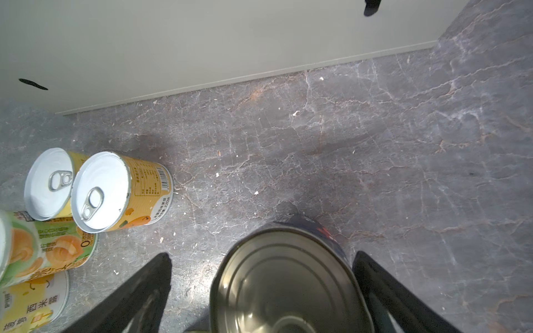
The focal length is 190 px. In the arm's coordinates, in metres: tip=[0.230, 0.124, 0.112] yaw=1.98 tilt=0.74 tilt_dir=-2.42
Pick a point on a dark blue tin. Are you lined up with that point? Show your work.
Dark blue tin: at (288, 282)
Going straight down, the gripper lands at: (259, 265)
Offset right in the picture ≈ 0.015 m
Offset up in the picture ≈ -0.002 m
Picture right, in the arm's axes = (cos(yaw), sin(yaw)) = (cos(1.98), sin(1.98)) = (-0.398, 0.917)
Picture up, in the arm's axes = (-sin(yaw), cos(yaw)) = (-0.917, -0.398)
Move = offset right * picture right + offset up * picture up = 0.015 * (-0.398, 0.917) + (-0.002) * (-0.917, -0.398) = (-0.004, 0.015) m
New position = tip + move = (0.230, 0.124) + (-0.004, 0.015) = (0.226, 0.139) m
Distance to move = sqrt((-0.004)^2 + 0.015^2) = 0.016 m
Lined up (within 0.02 m)? 0.016 < 0.02, so yes
